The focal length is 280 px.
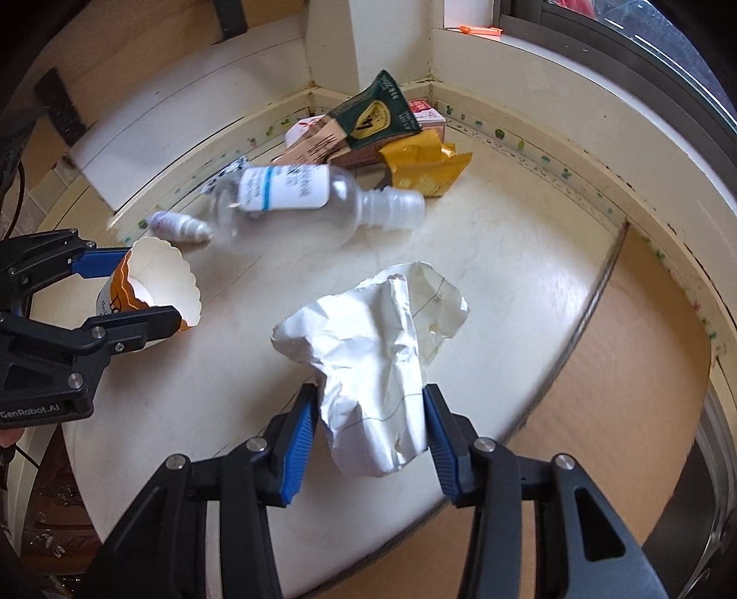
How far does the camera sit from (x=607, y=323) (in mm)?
134

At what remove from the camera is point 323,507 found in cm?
11.8

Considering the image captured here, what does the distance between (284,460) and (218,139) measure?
290 mm

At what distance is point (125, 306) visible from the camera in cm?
10.0

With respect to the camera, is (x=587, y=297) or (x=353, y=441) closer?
(x=353, y=441)

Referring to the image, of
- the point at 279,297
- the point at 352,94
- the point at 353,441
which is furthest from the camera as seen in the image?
the point at 352,94

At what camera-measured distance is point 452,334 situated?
0.411 ft

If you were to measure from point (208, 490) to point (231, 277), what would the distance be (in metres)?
0.151

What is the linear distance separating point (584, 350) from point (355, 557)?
169 millimetres

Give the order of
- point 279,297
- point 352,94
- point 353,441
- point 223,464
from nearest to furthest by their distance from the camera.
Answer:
point 223,464, point 353,441, point 279,297, point 352,94

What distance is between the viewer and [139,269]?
0.106 meters

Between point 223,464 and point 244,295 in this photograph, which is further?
point 244,295

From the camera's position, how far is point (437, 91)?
23.0 centimetres

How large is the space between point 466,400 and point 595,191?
223mm

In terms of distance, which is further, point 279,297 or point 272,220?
point 279,297

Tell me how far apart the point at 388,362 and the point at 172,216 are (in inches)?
8.45

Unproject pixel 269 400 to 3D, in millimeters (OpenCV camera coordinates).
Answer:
(-55, 46, 144)

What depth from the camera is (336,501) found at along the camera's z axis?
0.392 ft

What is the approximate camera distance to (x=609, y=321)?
134 mm

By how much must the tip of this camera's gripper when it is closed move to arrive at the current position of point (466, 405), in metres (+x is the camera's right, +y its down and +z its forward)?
(0.049, 0.009, 0.006)

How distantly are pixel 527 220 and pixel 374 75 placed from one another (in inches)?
7.68

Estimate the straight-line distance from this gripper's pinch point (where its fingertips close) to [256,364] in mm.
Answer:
71

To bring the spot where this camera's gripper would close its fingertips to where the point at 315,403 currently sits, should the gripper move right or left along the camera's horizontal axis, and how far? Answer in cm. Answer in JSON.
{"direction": "left", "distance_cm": 2.2}

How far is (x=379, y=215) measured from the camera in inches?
6.26

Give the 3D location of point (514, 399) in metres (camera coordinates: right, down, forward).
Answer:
(0.078, 0.044, 0.133)

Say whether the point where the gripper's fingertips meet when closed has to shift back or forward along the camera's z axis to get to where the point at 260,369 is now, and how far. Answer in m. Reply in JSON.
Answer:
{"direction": "forward", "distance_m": 0.022}

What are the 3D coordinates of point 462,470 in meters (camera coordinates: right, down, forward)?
(0.026, 0.043, 0.068)
